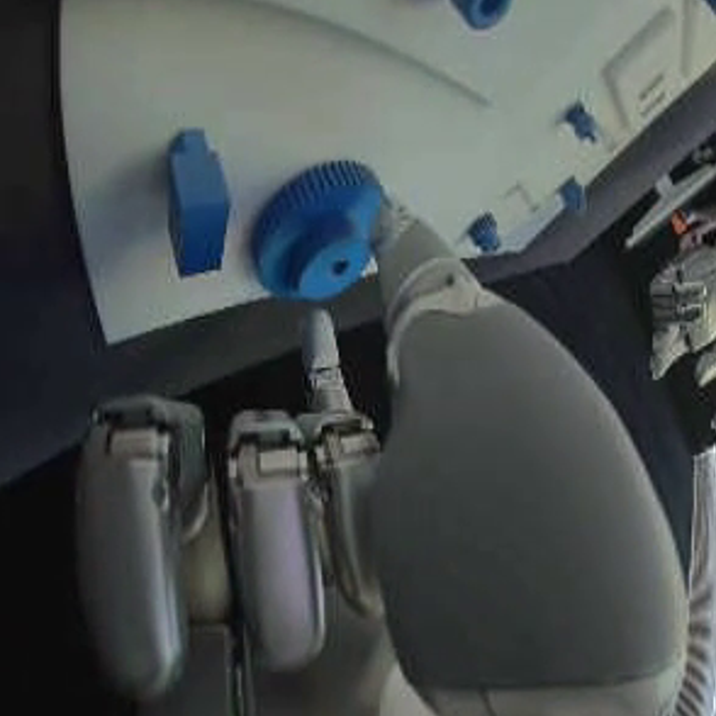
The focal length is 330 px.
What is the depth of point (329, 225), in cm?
11.6
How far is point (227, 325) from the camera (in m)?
0.169
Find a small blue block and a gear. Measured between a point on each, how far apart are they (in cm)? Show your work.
Small blue block: at (198, 200), depth ~ 6.4 cm
Gear: at (320, 232), depth ~ 11.6 cm
Difference across the image ~ 1.9 cm
Depth difference = 11.6 - 6.4 = 5.2 cm
Total distance = sqrt(difference across the image**2 + depth difference**2) = sqrt(1.9**2 + 5.2**2) = 5.5 cm
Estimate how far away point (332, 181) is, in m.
0.109
